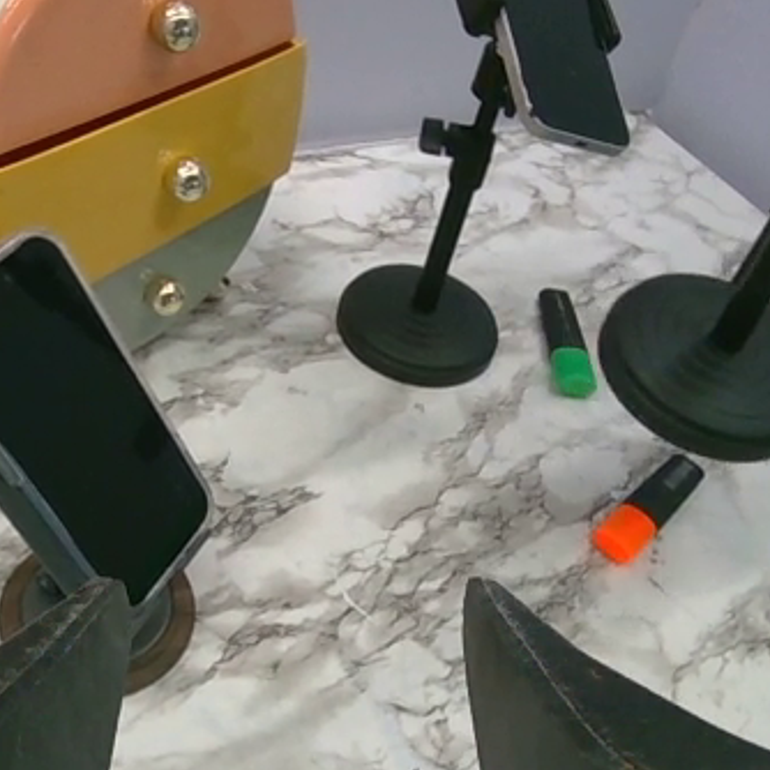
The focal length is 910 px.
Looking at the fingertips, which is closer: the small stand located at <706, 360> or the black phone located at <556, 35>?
The small stand
